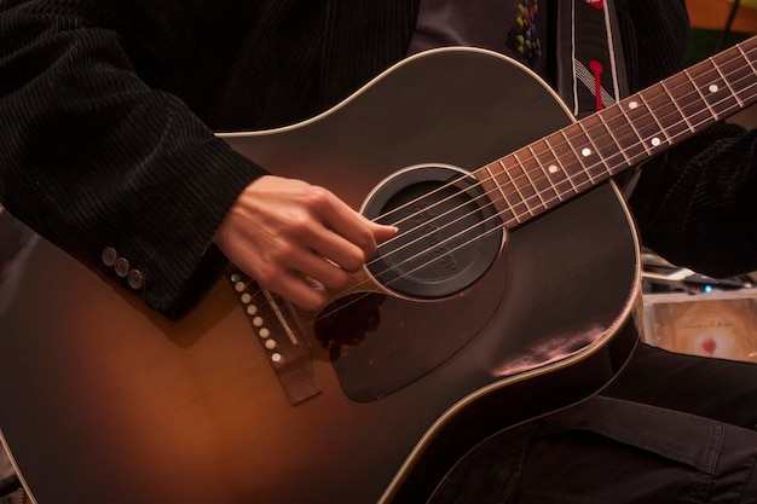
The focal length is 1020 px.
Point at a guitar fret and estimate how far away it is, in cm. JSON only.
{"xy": [601, 143], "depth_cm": 89.2}
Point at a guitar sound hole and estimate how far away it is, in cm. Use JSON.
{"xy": [433, 231], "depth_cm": 86.1}
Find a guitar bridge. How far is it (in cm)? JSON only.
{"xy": [277, 339], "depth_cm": 81.3}
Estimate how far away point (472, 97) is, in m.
0.90
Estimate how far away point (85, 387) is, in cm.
79.3
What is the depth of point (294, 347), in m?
0.81
